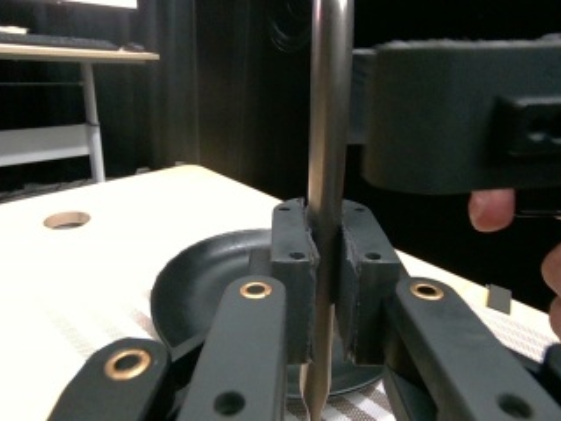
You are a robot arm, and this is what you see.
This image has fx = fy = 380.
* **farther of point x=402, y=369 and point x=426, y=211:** point x=426, y=211
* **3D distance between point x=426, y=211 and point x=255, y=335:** 1198 millimetres
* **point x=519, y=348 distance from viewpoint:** 323 millimetres
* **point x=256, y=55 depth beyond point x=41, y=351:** 1168 millimetres
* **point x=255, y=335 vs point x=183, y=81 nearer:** point x=255, y=335
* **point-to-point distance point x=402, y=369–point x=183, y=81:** 2501 millimetres
